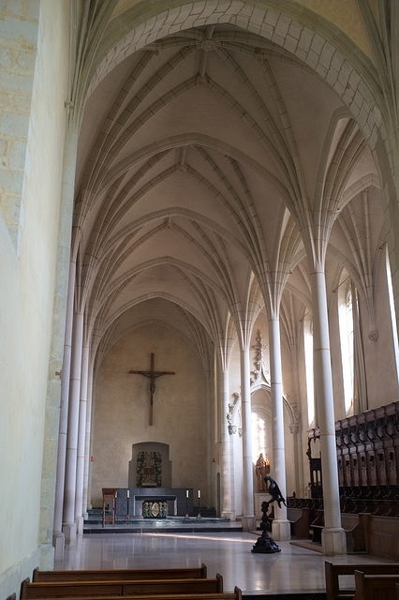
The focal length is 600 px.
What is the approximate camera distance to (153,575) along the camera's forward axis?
5988 millimetres

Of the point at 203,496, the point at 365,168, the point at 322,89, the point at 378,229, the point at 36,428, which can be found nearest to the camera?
the point at 36,428

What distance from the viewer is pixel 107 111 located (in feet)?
45.4

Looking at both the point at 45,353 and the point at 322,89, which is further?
the point at 322,89

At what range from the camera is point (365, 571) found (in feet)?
20.0

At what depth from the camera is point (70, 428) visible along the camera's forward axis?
1762 cm

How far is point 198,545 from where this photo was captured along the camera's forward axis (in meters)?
15.1

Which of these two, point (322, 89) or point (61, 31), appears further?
point (322, 89)

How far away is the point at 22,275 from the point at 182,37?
1005 centimetres

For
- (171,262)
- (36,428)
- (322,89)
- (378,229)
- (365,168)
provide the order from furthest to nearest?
(171,262) → (378,229) → (365,168) → (322,89) → (36,428)

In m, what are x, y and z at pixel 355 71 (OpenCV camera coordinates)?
(2.50, -3.66, 9.56)

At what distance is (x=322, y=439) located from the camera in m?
13.2

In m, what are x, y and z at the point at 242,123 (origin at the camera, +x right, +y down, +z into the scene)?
(1.09, -4.51, 15.23)

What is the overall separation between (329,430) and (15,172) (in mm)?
10271

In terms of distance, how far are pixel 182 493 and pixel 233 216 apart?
47.0ft

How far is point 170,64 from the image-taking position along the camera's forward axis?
13867 mm

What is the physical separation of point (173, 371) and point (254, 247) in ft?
50.0

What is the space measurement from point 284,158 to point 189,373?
63.6ft

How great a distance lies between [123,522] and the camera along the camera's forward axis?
23.5 meters

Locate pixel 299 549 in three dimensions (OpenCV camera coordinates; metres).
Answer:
(2.31, 5.78, 13.80)

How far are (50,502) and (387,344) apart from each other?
44.5 feet

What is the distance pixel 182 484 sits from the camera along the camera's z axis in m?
30.3

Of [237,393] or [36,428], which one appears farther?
[237,393]
